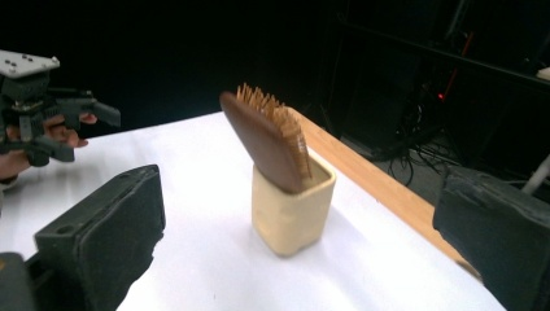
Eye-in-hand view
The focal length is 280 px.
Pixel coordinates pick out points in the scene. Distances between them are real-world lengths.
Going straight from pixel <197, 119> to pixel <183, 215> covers 11.3 inches.
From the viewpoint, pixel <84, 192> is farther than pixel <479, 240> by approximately 14.2 inches.
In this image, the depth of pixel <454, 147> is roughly 70.1 inches.
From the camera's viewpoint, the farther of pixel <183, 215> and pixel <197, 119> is pixel <197, 119>.
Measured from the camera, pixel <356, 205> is 18.0 inches away.
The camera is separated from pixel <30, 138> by 12.8 inches.
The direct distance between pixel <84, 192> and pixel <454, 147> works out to 77.7 inches.
